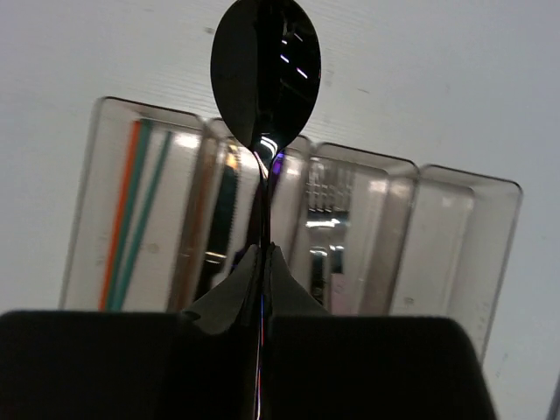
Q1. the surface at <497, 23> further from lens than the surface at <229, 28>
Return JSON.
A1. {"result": true}

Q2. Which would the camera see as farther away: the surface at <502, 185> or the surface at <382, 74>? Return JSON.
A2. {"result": "surface at <382, 74>"}

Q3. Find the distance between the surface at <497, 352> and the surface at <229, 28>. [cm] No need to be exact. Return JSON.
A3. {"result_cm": 35}

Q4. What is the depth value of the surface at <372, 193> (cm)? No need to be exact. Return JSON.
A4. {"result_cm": 31}

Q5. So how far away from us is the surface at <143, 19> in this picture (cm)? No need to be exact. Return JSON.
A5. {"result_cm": 30}

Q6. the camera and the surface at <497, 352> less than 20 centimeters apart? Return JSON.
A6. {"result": false}

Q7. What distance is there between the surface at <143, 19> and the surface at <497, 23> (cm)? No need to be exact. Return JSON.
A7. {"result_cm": 31}

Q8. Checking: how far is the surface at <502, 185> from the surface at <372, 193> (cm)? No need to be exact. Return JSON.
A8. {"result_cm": 10}

